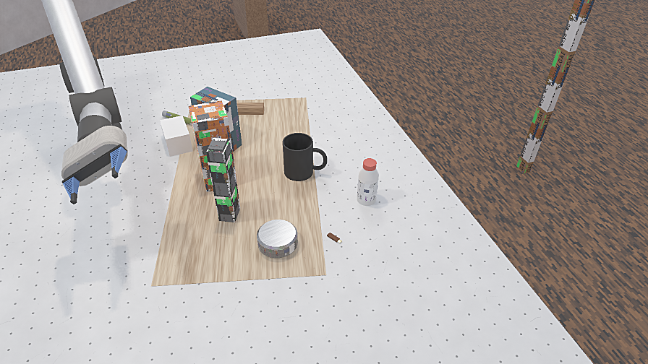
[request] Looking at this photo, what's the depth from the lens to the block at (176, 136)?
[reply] Roughly 123.1 cm.
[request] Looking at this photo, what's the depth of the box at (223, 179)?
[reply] Roughly 99.9 cm.
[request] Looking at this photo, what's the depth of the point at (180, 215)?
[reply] Roughly 109.7 cm.
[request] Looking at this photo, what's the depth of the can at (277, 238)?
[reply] Roughly 100.1 cm.
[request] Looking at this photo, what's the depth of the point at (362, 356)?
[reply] Roughly 84.6 cm.
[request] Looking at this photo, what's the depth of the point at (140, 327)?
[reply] Roughly 88.3 cm.
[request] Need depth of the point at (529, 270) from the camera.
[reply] The depth is 206.8 cm.
